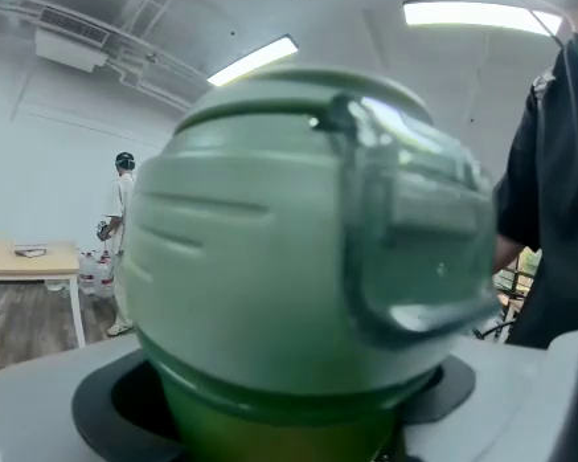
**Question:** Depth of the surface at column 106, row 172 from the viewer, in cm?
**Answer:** 218.2 centimetres

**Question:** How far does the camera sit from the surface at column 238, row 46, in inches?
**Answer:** 87.4 inches

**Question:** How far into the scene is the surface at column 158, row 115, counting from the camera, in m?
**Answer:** 2.630 metres

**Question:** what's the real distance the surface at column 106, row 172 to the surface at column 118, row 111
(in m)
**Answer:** 0.927 metres

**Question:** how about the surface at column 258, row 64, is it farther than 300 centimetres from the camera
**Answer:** no

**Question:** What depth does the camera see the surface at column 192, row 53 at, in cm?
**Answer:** 228.0 centimetres

